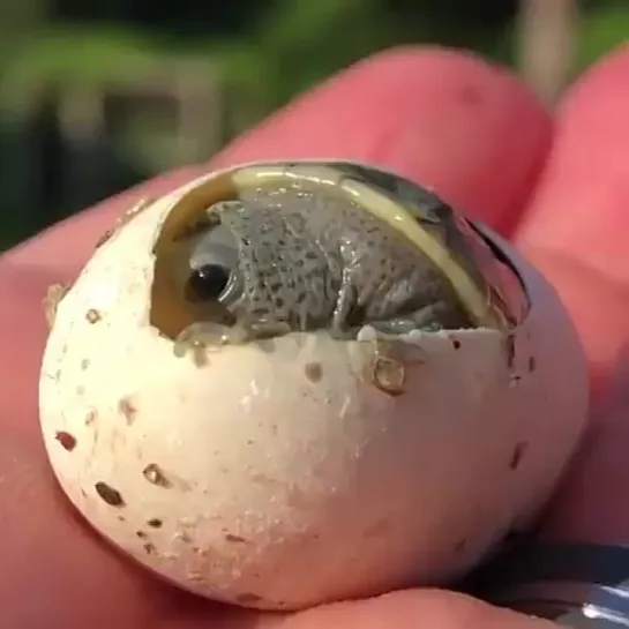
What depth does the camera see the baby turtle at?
about 4.8 inches

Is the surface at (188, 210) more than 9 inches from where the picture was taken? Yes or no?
no

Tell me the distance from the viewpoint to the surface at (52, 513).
about 5.2 inches

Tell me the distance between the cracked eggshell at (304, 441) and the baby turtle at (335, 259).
about 0.5 inches

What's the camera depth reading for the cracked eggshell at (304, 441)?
about 4.6 inches

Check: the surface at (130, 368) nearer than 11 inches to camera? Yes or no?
yes

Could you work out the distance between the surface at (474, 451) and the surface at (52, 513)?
about 1.1 inches

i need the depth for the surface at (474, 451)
about 4.7 inches

